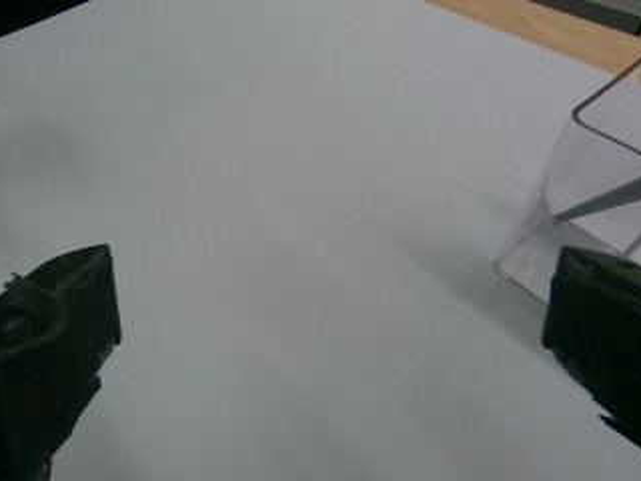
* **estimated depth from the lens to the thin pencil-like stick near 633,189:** 6.3 in
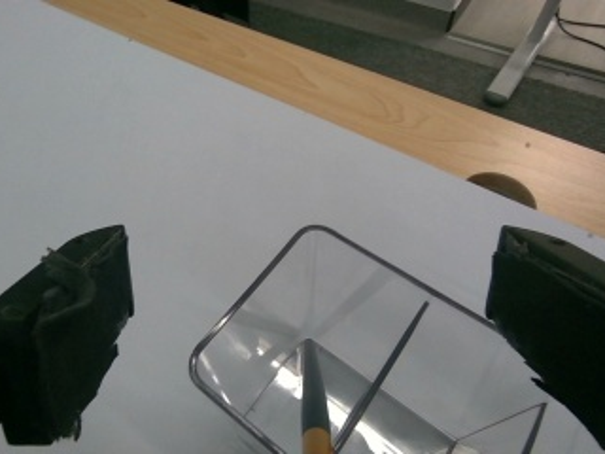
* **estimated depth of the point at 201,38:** 16.4 in
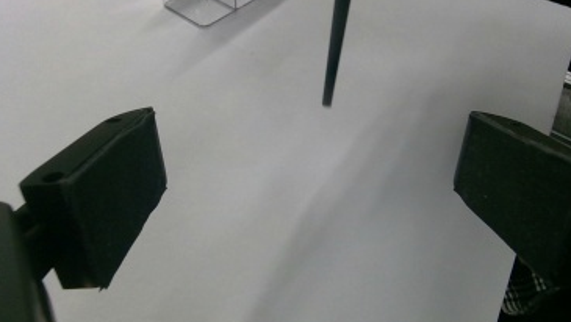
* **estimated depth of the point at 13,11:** 12.0 in
